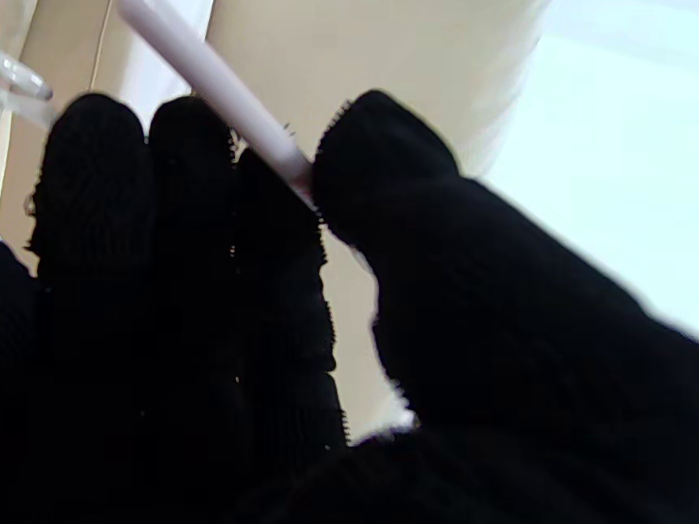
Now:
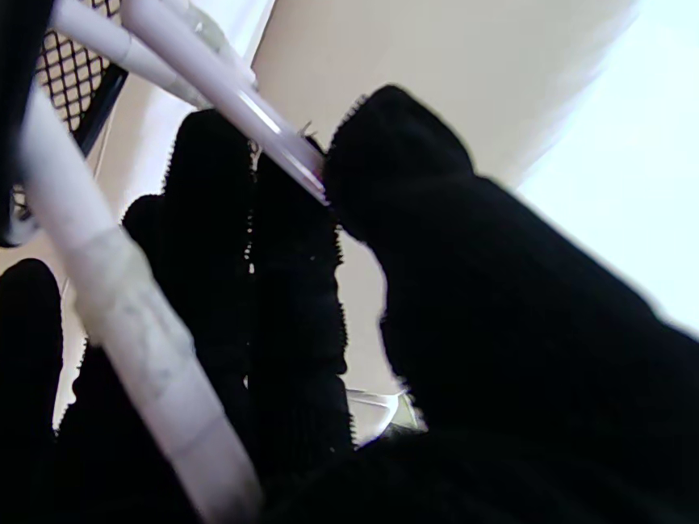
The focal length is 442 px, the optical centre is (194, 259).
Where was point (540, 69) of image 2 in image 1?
[452, 97]
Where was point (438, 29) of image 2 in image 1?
[343, 78]
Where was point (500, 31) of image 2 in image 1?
[402, 70]
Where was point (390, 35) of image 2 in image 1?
[300, 90]
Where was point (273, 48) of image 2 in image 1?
hidden
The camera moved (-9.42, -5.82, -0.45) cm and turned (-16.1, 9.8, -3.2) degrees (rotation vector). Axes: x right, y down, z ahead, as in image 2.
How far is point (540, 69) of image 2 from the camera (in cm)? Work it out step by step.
Same point in image 1: (452, 97)
Lens distortion: small
Corrected for the turn = (452, 97) rotated by (16.1, -9.8, 3.2) degrees = (400, -27)
Parallax in x = 400 − 540 = -140 px
Pixels from centre = 400 − 194 = 206 px
Depth = (focal length × move right − pixels from centre × move ahead) / parallax = (442 × (-9.42) − 206 × (-0.45)) / (-140) = (-4163.64 − (-92.7)) / (-140) = -4070.94 / (-140) = 29.1 cm
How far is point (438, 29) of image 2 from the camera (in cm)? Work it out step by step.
Same point in image 1: (343, 78)
Lens distortion: small
Corrected for the turn = (343, 78) rotated by (16.1, -9.8, 3.2) degrees = (295, -69)
Parallax in x = 295 − 438 = -143 px
Pixels from centre = 295 − 194 = 101 px
Depth = (focal length × move right − pixels from centre × move ahead) / parallax = (442 × (-9.42) − 101 × (-0.45)) / (-143) = (-4163.64 − (-45.45)) / (-143) = -4118.19 / (-143) = 28.8 cm
